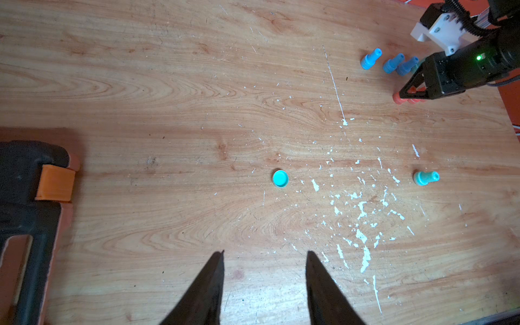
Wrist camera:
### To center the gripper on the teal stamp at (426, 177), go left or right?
Right.

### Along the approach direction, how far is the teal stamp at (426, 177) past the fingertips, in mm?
232 millimetres.

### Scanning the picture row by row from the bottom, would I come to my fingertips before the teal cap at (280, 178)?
Yes.

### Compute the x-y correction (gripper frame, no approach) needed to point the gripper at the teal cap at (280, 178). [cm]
Right: 2.9 centimetres, down: 7.5 centimetres.

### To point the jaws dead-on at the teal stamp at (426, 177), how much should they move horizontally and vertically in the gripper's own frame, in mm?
Right: 313 millimetres, down: 102 millimetres.

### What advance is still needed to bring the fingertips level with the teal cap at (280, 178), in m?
0.188 metres.

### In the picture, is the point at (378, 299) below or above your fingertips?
Below.

